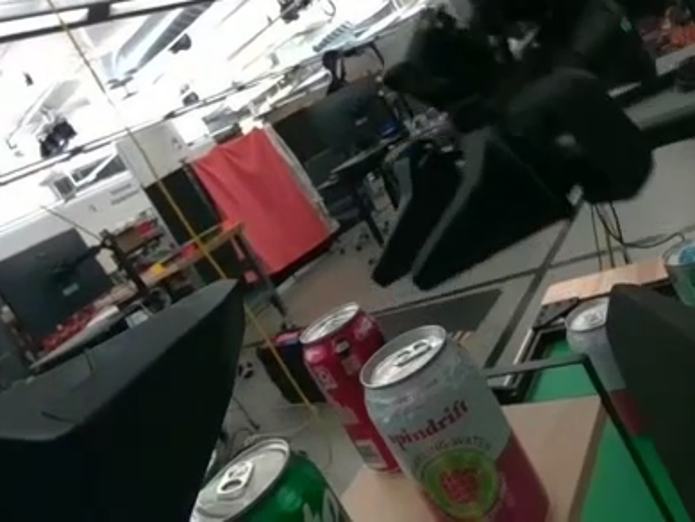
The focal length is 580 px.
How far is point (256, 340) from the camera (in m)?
4.208
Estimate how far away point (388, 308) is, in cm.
385.6
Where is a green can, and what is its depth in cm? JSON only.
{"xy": [268, 487], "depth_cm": 26.7}
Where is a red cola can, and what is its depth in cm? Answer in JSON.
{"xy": [343, 340], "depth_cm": 42.5}
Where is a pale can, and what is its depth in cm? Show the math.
Position in the image: (431, 403)
Edge pixels: (403, 467), (501, 410)
Size in pixels = √((501 - 403)² + (467 - 410)²) = 113 px
True size ≈ 6.3 cm
Distance = focal length × true size / size in pixels = 580 × 6.3 / 113 = 32.3 cm
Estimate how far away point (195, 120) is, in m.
4.904
